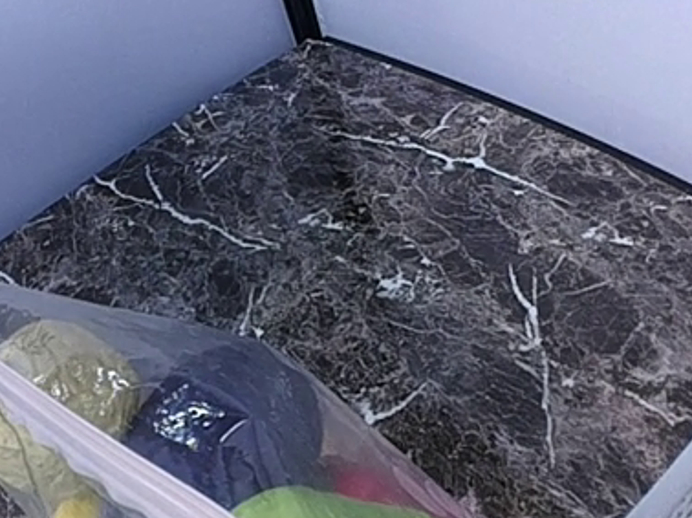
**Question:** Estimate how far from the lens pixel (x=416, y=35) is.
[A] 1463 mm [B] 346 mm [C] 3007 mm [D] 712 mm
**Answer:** D

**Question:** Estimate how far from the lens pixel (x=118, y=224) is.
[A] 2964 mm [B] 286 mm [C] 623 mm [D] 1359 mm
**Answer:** C

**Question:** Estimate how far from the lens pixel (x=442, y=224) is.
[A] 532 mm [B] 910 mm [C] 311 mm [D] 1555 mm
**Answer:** A

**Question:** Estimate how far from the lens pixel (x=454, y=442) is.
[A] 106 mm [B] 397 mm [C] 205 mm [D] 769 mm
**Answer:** B

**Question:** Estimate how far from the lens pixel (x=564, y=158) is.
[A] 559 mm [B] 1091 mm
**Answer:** A

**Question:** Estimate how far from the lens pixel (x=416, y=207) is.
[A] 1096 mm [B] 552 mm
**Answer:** B

